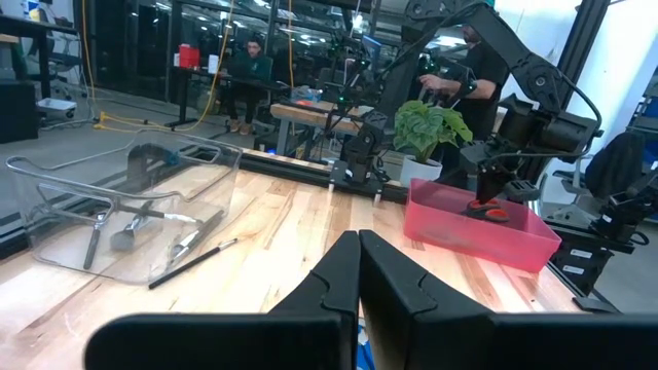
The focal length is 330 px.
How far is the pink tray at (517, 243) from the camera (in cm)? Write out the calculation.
Actual size ≈ 25.8 cm
Opposite edges: (407, 205), (557, 247)
Size in the image = sqrt((557 - 407)^2 + (247 - 205)^2) = 156 px
Depth = focal length * actual size / size in the image = 330 * 25.8 / 156 = 54.6 cm
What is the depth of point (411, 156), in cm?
87.1
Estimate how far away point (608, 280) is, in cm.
274.6
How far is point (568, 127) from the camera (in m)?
0.544
